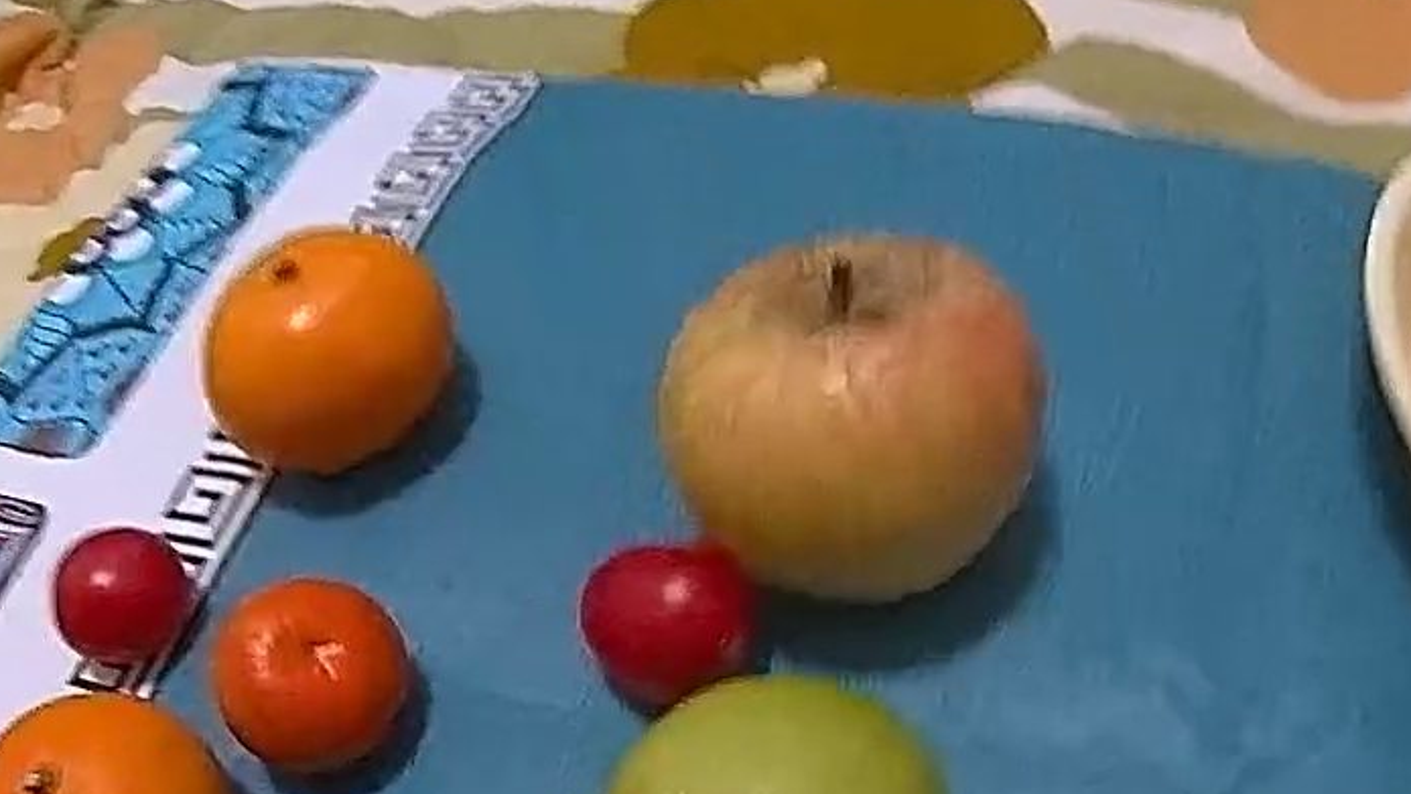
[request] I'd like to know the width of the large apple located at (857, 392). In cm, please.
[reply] 6.9
